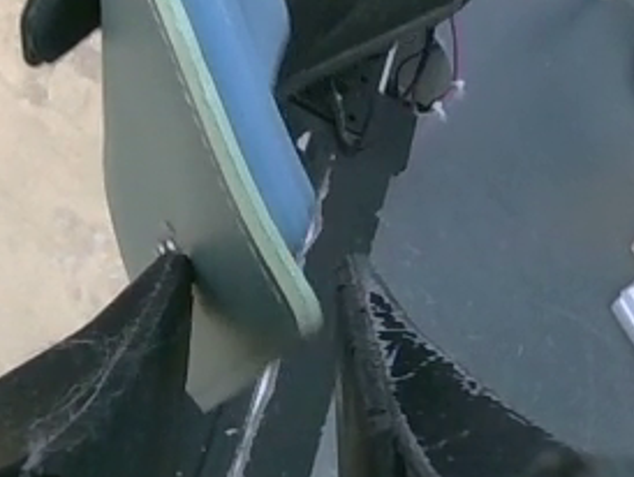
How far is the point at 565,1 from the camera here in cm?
89.7

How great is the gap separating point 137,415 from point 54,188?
0.485 metres

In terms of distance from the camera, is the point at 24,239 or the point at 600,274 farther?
the point at 600,274

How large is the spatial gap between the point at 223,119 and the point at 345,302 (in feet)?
0.096

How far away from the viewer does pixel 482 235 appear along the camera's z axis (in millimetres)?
722

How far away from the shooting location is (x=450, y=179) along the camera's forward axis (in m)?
0.725

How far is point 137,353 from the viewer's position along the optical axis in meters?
0.102

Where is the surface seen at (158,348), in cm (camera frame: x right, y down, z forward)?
(-1.9, 1.3, 11.1)

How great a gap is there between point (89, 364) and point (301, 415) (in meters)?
0.500

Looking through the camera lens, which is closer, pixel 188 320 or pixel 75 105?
pixel 188 320

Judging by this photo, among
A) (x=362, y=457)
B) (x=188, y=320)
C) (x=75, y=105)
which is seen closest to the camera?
(x=362, y=457)

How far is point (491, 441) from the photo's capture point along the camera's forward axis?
7.7cm

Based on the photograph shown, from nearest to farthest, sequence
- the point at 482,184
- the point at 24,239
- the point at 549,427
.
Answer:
the point at 24,239 → the point at 549,427 → the point at 482,184

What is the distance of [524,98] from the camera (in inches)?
31.90

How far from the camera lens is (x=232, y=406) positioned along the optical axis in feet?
1.862

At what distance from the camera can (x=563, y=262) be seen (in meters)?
0.759

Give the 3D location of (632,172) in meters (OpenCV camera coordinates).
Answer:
(0.300, -0.063, 0.852)

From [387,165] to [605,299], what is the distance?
0.230 m

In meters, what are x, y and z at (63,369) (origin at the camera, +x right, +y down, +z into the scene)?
(-0.027, 0.013, 0.097)

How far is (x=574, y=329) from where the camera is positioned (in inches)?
29.14

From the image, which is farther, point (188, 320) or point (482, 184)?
point (482, 184)

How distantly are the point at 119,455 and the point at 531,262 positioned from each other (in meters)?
0.681
